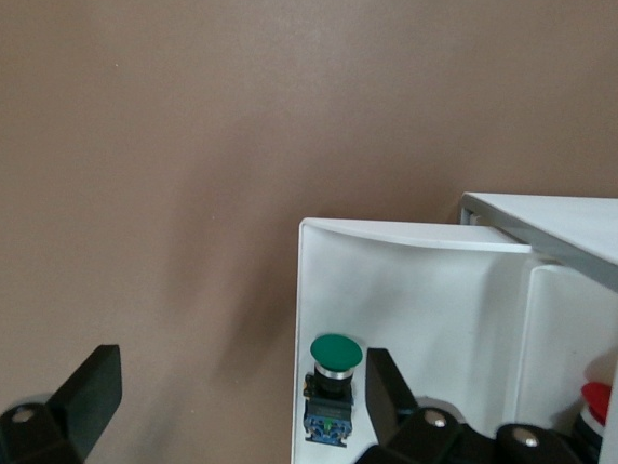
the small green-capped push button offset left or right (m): right by 0.057
